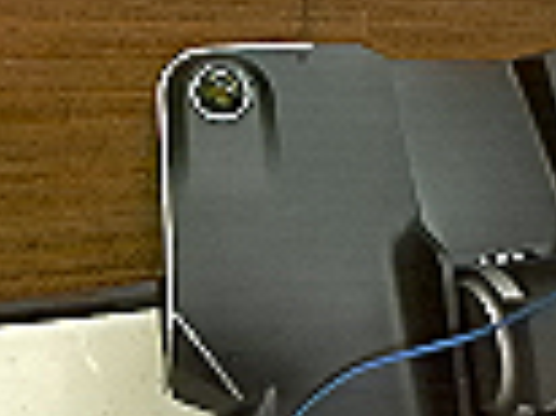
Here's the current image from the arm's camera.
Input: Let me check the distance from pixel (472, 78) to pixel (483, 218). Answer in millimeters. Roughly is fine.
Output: 177
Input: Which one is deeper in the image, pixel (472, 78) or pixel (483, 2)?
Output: pixel (483, 2)
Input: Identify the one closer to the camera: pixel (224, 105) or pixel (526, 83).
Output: pixel (224, 105)
